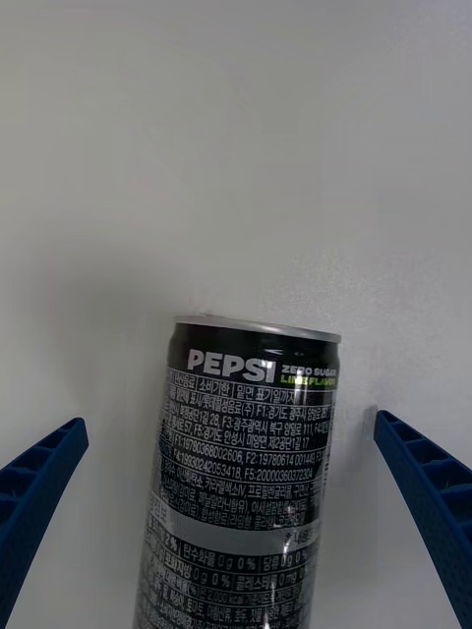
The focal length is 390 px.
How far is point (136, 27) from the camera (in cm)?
15.4
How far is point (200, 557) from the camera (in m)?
0.10
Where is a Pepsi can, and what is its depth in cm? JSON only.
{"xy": [242, 481], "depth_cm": 9.7}
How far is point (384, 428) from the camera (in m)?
0.13
